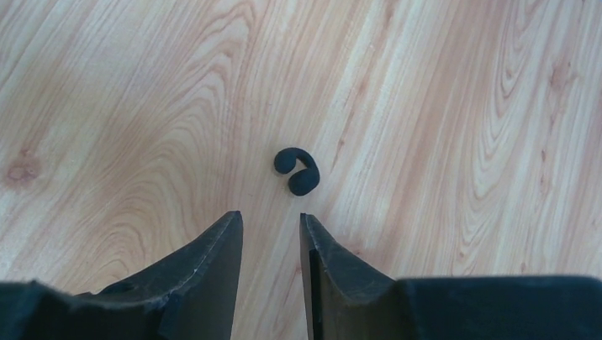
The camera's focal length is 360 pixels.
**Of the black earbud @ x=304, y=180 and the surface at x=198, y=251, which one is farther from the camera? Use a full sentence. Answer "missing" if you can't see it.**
In this photo, of the surface at x=198, y=251 and the black earbud @ x=304, y=180, the more distant one is the black earbud @ x=304, y=180.

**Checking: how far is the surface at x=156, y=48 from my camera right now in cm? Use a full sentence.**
The distance between the lens and the surface at x=156, y=48 is 17.0 centimetres.

